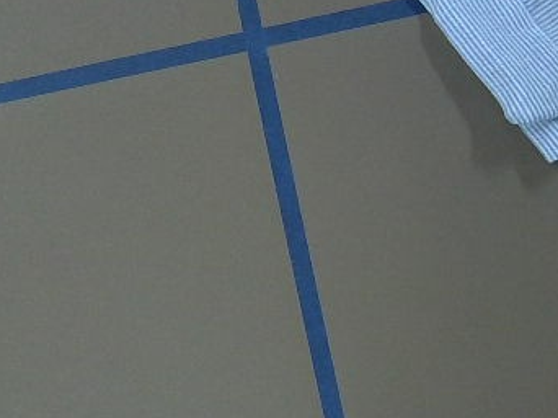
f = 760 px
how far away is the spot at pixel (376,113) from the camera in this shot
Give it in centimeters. approx. 38.0 centimeters
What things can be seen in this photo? A grey-brown surface with crossing blue lines and a piece of blue-and-white striped fabric.
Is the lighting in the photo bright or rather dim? The lighting is rather dim.
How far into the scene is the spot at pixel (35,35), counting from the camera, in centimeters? approx. 39.4 centimeters
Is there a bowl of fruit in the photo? No, there is no bowl of fruit in view.
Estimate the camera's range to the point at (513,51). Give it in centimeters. approx. 37.1 centimeters
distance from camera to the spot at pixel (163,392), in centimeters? approx. 38.5 centimeters
